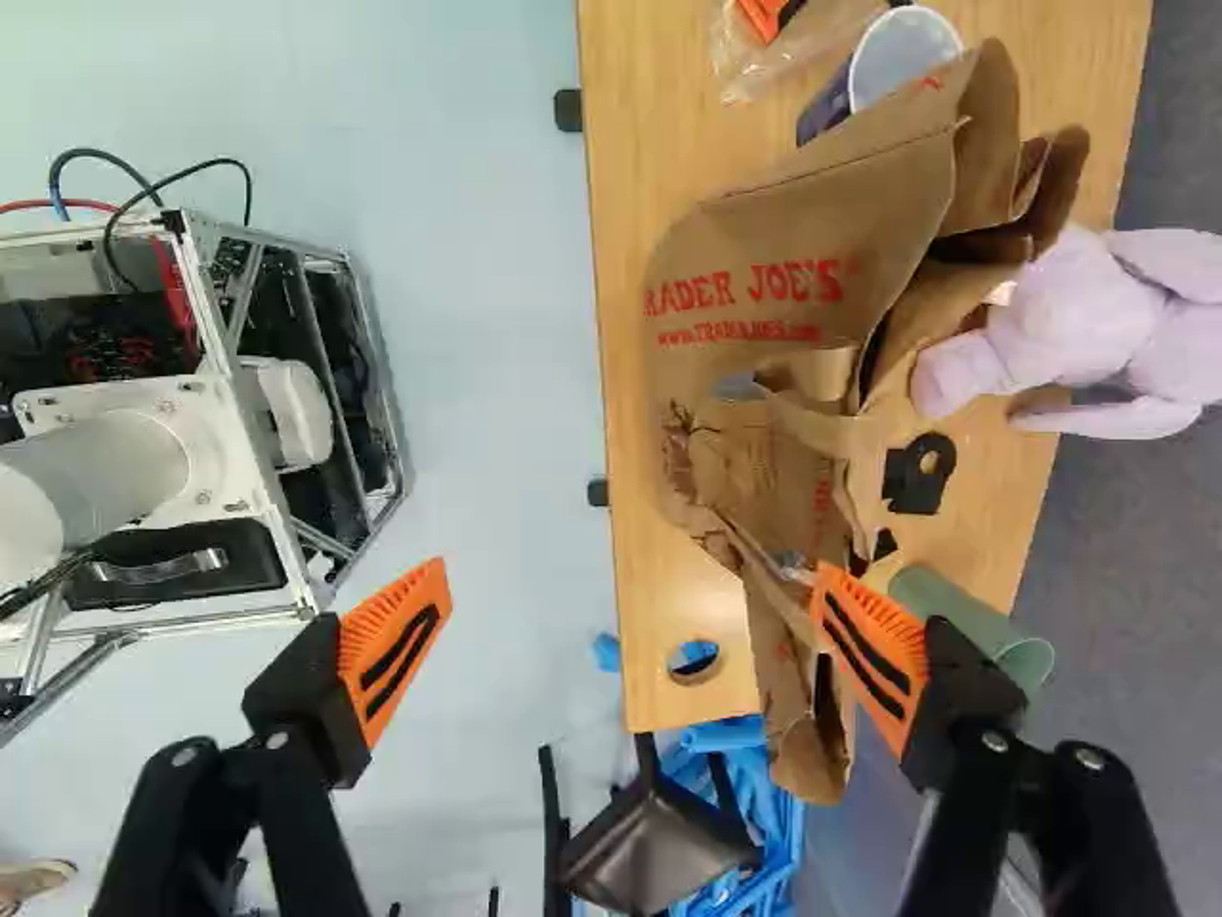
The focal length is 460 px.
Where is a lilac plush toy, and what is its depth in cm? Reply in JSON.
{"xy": [1117, 306], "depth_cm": 40.0}
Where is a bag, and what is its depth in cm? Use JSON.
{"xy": [799, 287], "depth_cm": 26.4}
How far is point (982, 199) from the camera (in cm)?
15.7
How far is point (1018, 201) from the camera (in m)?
0.148
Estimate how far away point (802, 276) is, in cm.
25.6
